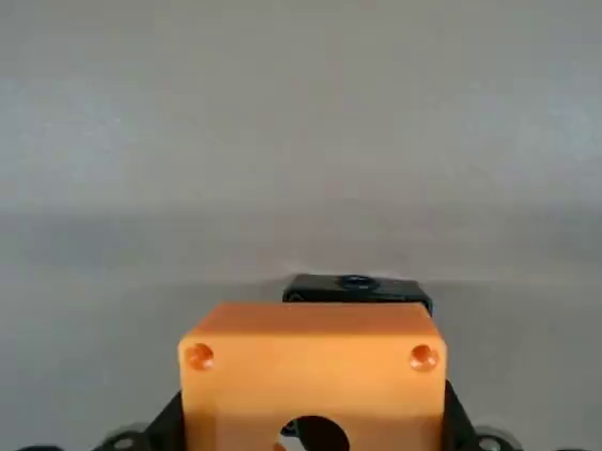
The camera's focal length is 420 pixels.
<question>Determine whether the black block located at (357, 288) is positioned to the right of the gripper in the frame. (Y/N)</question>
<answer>Y.</answer>
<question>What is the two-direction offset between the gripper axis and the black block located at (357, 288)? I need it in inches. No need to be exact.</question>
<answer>You'd move 1 in right and 1 in up.</answer>
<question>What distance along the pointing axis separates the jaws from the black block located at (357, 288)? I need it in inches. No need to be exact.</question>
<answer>Still 2 in.</answer>
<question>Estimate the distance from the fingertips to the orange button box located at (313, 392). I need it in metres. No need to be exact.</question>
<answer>Close to 0.04 m.</answer>
